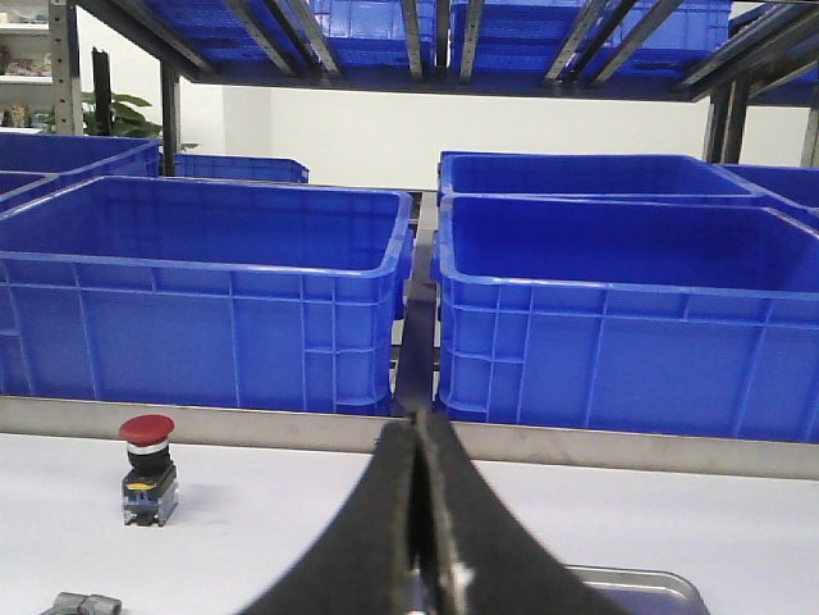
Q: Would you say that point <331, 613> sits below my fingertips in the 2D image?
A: yes
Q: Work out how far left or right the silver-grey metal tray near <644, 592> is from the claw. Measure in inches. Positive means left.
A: -6.1
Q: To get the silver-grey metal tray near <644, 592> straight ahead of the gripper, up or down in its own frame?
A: down
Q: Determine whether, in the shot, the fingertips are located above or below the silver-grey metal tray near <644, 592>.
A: above
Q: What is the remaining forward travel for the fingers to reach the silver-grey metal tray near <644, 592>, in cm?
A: 22.9
